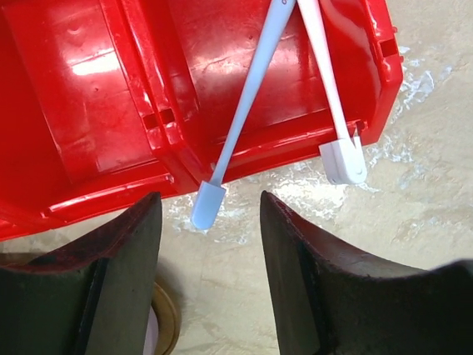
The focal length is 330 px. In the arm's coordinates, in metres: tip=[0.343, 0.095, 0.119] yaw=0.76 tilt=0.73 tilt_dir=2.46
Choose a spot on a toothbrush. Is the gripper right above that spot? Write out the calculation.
Toothbrush: pixel (211, 194)
Going straight down, the gripper lands at: (219, 178)
Offset right in the picture ≈ -0.004 m
Offset up in the picture ≈ -0.007 m
Picture right, in the arm's axes = (cos(yaw), sin(yaw)) = (cos(0.76), sin(0.76)) = (0.725, 0.689)
Picture up, in the arm's axes = (-sin(yaw), cos(yaw)) = (-0.689, 0.725)
Move = offset right * picture right + offset up * picture up = -0.004 * (0.725, 0.689) + (-0.007) * (-0.689, 0.725) = (0.002, -0.008) m
Goal = tip + move = (0.343, 0.095) + (0.002, -0.008) = (0.345, 0.087) m
Distance to move = sqrt(0.002^2 + (-0.008)^2) = 0.008 m
Lined up (within 0.02 m)? 0.008 < 0.02, so yes
